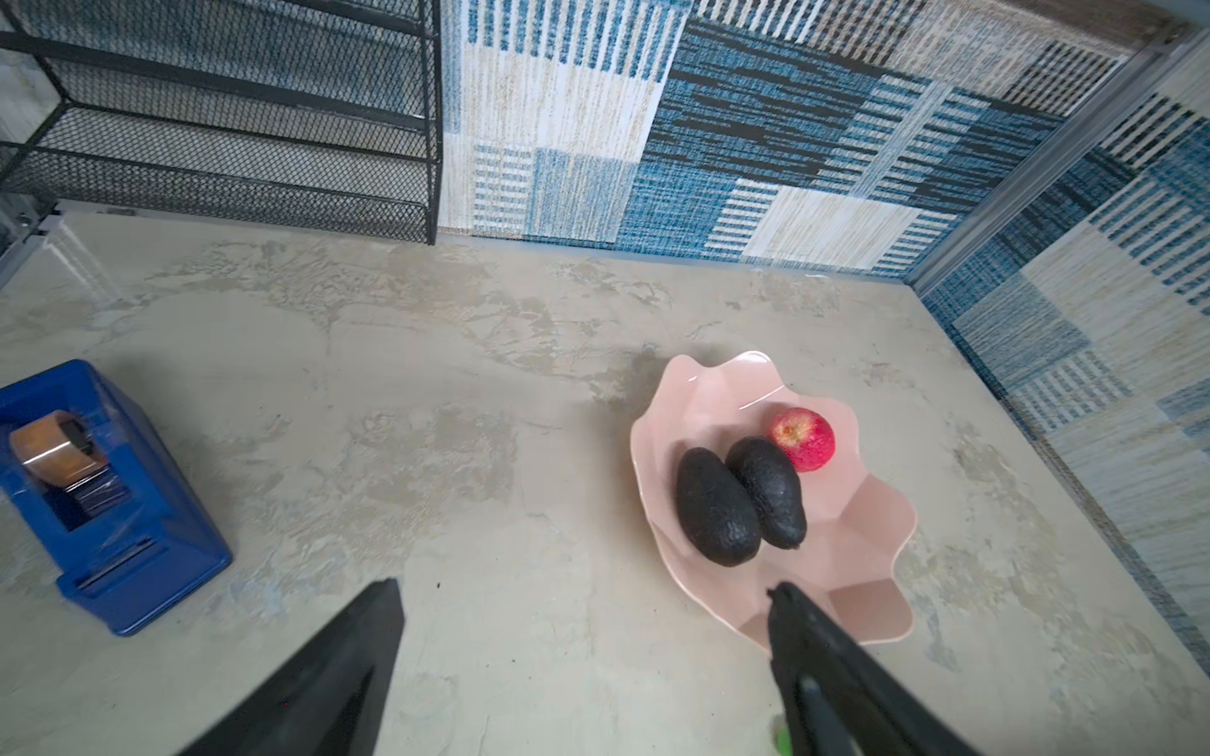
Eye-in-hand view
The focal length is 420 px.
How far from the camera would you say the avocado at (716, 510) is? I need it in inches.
roughly 13.0 inches

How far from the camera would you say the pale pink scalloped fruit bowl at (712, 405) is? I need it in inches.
roughly 16.9 inches

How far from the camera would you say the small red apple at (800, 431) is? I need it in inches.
roughly 15.2 inches

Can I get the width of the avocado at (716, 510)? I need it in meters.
roughly 0.058 meters

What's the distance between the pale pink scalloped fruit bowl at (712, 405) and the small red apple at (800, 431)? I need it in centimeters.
roughly 8.3 centimeters

